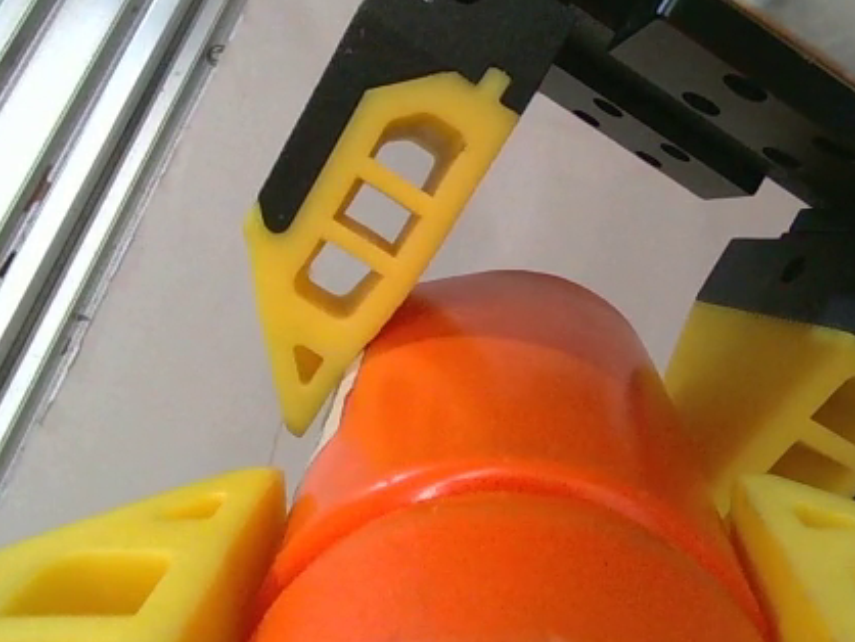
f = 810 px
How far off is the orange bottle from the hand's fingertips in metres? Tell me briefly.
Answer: The orange bottle lies roughly 0.028 metres from the fingertips.
